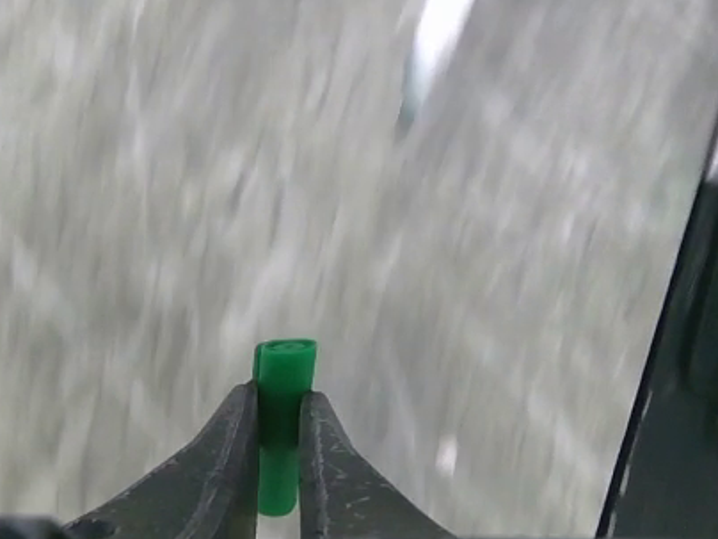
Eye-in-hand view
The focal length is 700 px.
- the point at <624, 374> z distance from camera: 12.7 inches
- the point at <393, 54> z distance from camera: 13.7 inches
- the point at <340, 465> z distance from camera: 3.9 inches
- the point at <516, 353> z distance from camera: 12.2 inches
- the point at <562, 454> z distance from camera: 11.8 inches
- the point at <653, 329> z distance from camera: 13.2 inches
